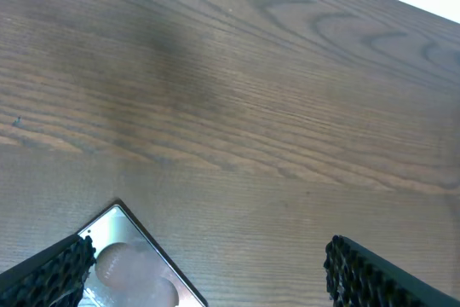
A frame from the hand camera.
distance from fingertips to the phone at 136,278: 23.6 cm
